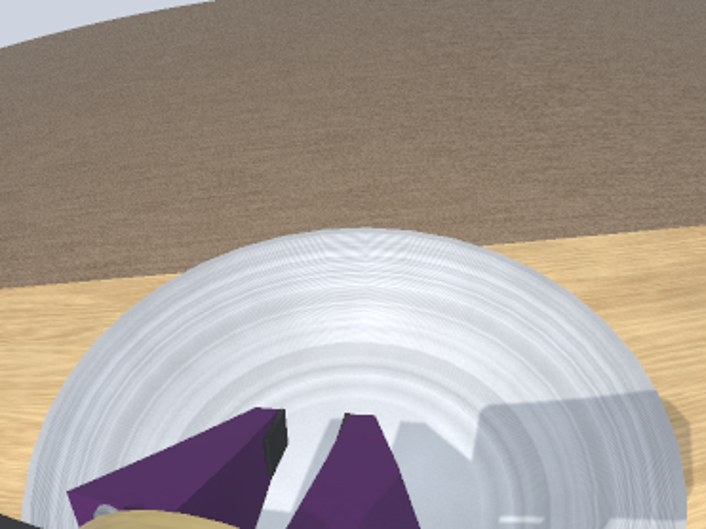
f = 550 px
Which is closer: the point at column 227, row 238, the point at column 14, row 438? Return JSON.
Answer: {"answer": "point at column 14, row 438"}
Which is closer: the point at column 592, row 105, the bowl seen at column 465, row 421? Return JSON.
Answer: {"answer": "bowl seen at column 465, row 421"}
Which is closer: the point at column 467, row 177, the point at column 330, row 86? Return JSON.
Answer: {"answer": "point at column 467, row 177"}
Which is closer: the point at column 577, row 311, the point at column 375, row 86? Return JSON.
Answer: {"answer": "point at column 577, row 311"}
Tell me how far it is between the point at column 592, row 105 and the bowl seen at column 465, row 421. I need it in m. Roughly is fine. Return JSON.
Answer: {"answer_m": 2.3}
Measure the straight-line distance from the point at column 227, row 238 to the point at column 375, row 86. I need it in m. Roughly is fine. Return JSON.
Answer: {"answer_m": 1.1}
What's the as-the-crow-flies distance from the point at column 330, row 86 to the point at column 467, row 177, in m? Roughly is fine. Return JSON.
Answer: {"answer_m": 1.0}
